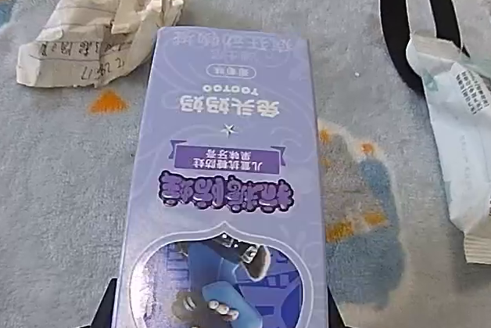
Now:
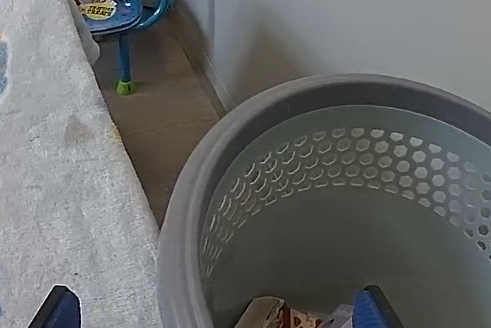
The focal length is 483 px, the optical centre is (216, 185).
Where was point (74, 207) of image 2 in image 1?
out of view
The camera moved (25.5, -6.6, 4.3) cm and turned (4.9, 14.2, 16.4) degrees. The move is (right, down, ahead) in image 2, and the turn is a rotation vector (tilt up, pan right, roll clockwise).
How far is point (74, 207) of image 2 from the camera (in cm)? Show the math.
Match in image 1: out of view, so can't triangulate
Estimated depth ≈ 23.1 cm
